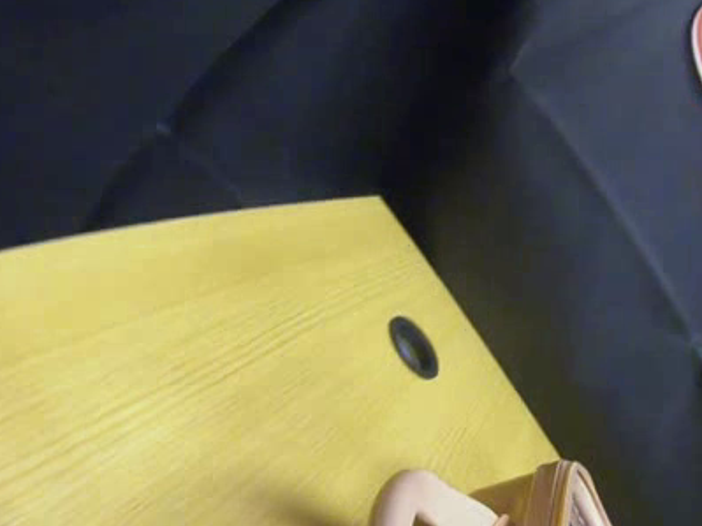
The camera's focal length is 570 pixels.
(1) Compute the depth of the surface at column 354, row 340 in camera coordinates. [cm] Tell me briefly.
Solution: Close to 34.1cm.
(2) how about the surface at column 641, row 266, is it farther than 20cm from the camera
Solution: Yes
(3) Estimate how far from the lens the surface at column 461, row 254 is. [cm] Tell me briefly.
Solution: Roughly 51.7cm from the viewpoint.
